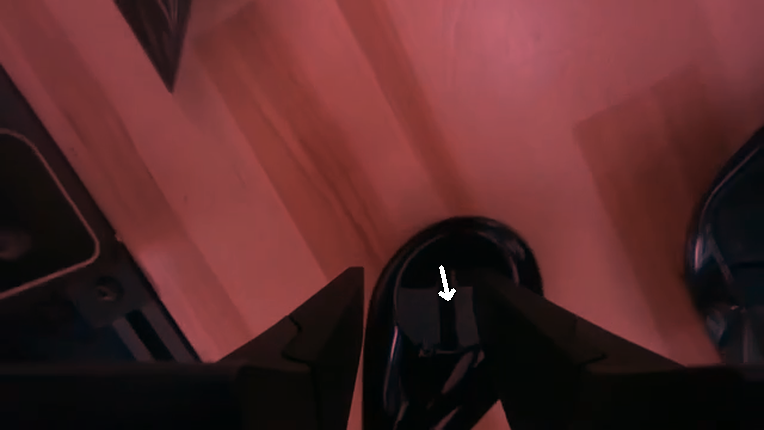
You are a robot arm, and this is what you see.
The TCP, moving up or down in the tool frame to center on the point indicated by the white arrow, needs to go 0.9 centimeters down.
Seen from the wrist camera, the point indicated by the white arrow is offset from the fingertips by 0.9 centimeters to the right.
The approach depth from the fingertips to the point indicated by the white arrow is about 0.6 centimeters.
